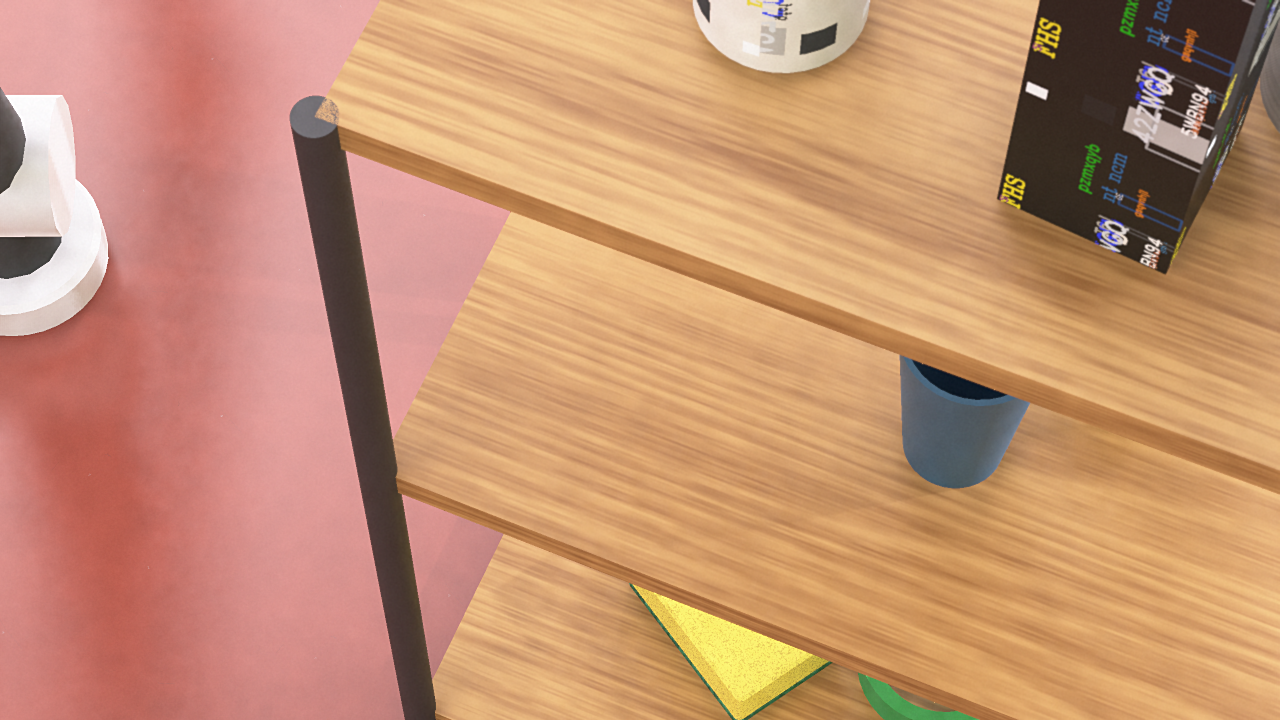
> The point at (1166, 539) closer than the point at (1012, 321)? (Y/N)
N.
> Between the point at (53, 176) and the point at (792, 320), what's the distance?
1.6 feet.
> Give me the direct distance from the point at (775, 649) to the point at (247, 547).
1.1 feet.
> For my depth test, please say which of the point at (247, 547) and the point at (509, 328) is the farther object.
The point at (247, 547).
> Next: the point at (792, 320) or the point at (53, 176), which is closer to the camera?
The point at (792, 320).
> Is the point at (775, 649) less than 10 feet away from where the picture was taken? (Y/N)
Y.
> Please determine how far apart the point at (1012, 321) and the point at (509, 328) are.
1.3 feet.
